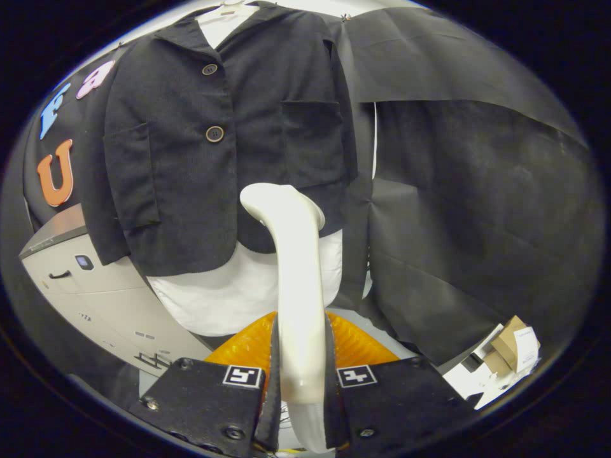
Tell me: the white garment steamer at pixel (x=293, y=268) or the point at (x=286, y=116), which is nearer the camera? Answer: The white garment steamer at pixel (x=293, y=268)
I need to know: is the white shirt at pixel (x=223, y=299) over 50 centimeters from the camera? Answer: Nope
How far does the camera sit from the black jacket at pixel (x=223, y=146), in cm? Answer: Around 22.2 centimeters
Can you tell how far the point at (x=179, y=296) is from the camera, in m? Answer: Around 0.268 meters
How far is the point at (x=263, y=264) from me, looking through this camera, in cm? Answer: Around 31.8 centimeters
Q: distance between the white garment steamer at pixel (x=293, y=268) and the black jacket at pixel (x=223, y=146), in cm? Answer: Around 19.8 centimeters
